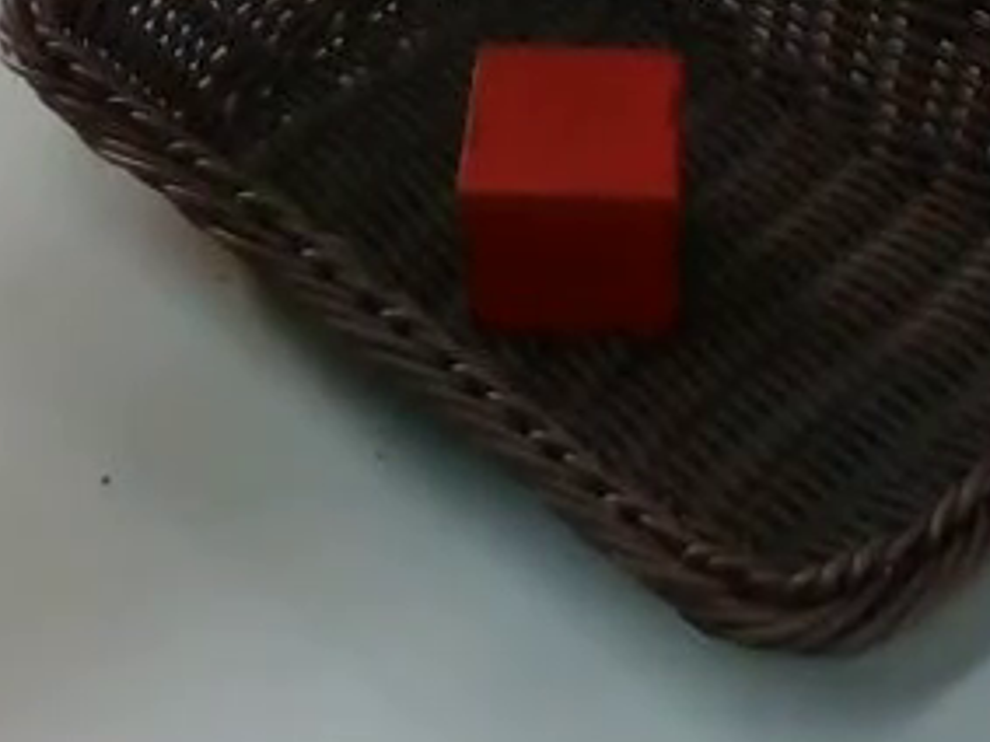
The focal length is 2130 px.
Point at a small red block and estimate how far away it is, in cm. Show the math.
Location: (575, 124)
Opposite edges: (570, 47), (570, 330)
Size in the image = 330 − 47 = 283 px
Physical size ≈ 6.7 cm
Distance from the camera = focal length × physical size / size in the image = 2130 × 6.7 / 283 = 50.4 cm
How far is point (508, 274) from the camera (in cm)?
49.8
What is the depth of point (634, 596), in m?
0.47
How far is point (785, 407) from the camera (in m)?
0.50
